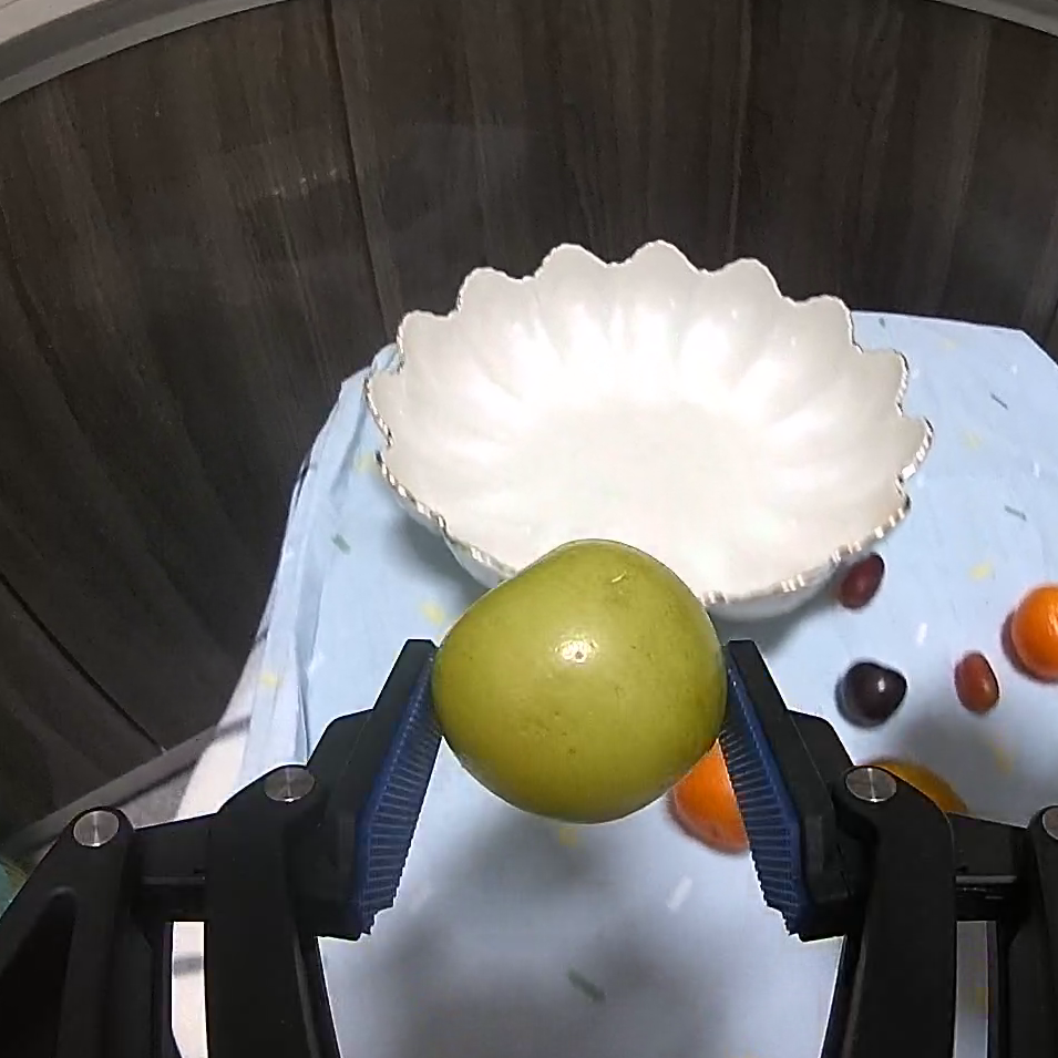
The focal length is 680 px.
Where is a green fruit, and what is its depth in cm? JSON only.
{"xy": [583, 680], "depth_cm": 9.0}
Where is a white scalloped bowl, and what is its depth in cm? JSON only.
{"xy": [706, 421], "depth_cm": 40.8}
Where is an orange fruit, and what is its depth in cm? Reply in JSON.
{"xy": [1050, 636], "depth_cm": 25.4}
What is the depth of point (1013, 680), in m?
0.269
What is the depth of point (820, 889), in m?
0.060
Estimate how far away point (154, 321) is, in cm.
40.9
